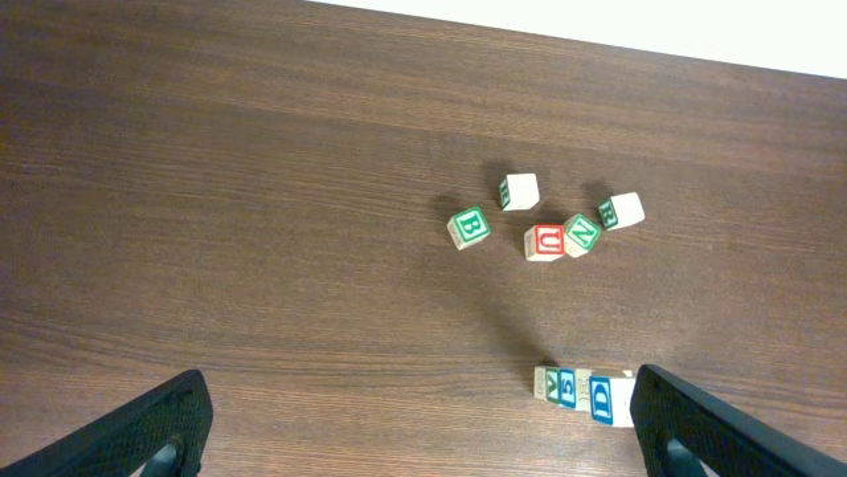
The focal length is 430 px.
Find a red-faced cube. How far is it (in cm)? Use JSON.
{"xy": [545, 236], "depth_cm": 42.7}
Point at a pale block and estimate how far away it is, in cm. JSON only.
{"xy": [519, 186], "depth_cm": 43.8}
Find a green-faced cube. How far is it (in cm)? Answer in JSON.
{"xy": [469, 229], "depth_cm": 42.1}
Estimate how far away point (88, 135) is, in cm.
43.3
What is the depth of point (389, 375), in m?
0.409
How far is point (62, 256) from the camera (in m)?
0.402
